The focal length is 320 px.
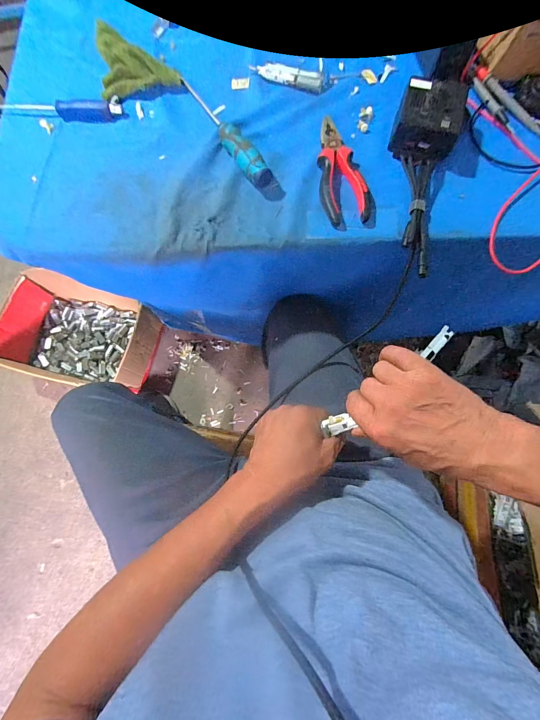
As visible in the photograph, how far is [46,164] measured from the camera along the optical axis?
1.445 feet

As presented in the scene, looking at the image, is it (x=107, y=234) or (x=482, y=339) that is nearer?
(x=107, y=234)

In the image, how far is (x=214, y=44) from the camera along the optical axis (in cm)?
48.1

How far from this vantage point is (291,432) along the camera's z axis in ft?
1.07

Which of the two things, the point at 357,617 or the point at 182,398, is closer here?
the point at 357,617

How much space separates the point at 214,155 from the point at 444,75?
344 millimetres

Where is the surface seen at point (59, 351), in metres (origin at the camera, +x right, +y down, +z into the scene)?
(-0.658, -0.026, 1.002)

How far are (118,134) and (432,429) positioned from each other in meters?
0.54

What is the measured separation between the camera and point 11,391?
3.269 feet

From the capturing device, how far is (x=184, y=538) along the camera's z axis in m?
0.29

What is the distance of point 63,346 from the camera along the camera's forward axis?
100.0 cm

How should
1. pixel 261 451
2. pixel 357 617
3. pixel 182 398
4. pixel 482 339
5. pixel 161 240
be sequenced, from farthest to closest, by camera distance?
pixel 182 398, pixel 482 339, pixel 161 240, pixel 261 451, pixel 357 617

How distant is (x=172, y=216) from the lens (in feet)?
1.35

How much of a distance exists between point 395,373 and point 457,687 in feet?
0.66

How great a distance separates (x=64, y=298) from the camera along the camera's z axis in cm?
104.3

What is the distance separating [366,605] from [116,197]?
523 mm

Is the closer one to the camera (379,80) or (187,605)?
(187,605)

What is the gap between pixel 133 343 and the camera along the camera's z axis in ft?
2.86

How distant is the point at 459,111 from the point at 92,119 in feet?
1.57

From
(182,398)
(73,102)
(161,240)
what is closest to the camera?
(161,240)

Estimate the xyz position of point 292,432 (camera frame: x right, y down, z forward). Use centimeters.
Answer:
(2.3, 7.3, 32.6)

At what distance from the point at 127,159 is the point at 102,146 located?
42 mm

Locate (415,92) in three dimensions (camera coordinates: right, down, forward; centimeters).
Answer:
(17.9, -32.9, 39.5)
